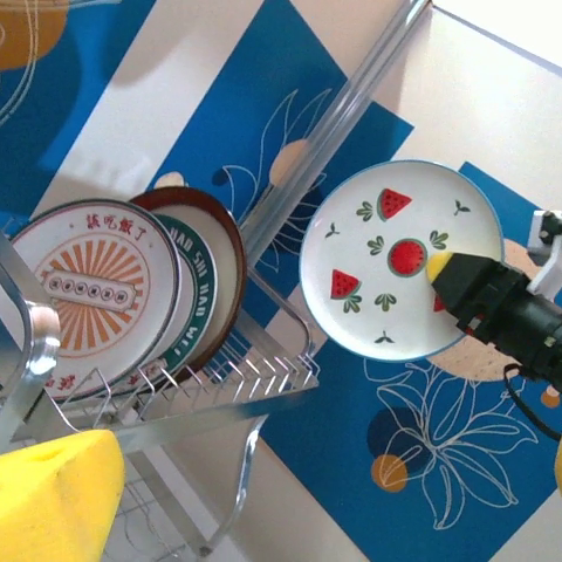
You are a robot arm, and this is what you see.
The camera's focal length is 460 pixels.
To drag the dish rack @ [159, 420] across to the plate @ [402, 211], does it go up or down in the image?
up
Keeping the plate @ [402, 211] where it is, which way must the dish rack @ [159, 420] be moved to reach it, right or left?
right
